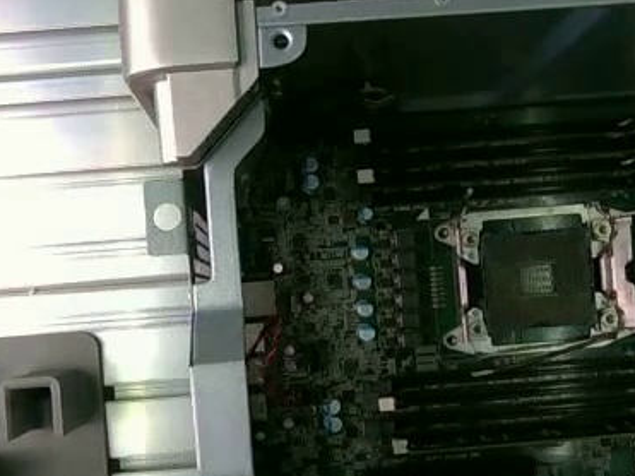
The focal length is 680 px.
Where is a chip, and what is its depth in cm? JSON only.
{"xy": [534, 261], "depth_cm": 35.2}
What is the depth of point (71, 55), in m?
0.372
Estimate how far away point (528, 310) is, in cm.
35.2
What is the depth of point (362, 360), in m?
0.353
